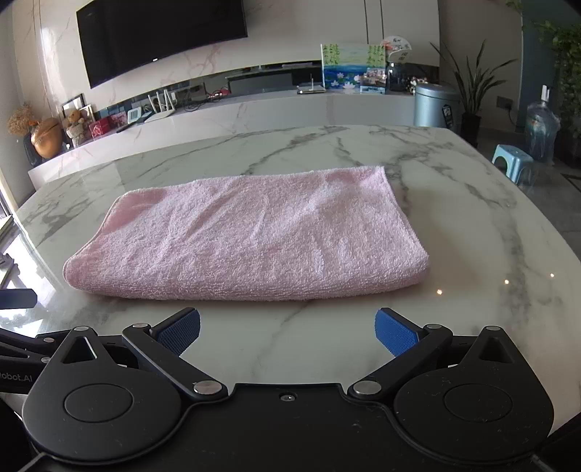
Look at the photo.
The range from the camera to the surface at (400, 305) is 0.180 metres.
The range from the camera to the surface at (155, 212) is 0.280 metres.
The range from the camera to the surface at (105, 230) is 0.266 metres.
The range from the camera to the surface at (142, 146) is 1.469 metres.
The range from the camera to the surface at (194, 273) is 0.195 metres.
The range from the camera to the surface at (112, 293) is 0.202 metres.
